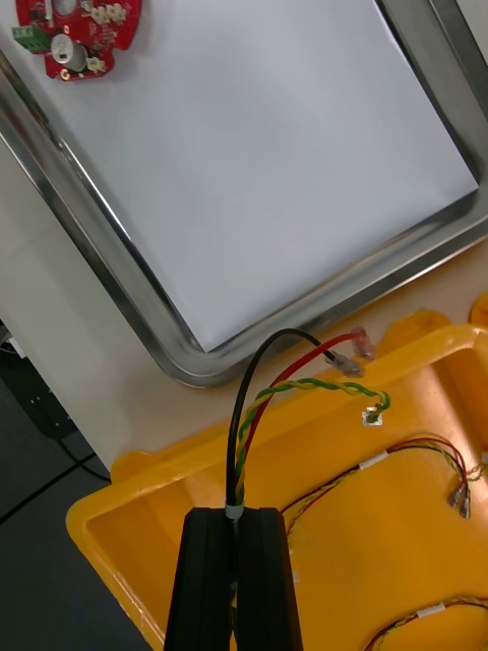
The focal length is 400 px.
The spot at pixel 129,377 sits deeper in the scene than the spot at pixel 397,162, by 2.6 in.
The spot at pixel 17,597 sits deeper in the scene than the spot at pixel 222,356, by 40.1 in.
The spot at pixel 97,641 sits deeper in the scene than the spot at pixel 108,464, by 38.2 in.
The range from the camera to the spot at pixel 241,216 is 10.9 in.
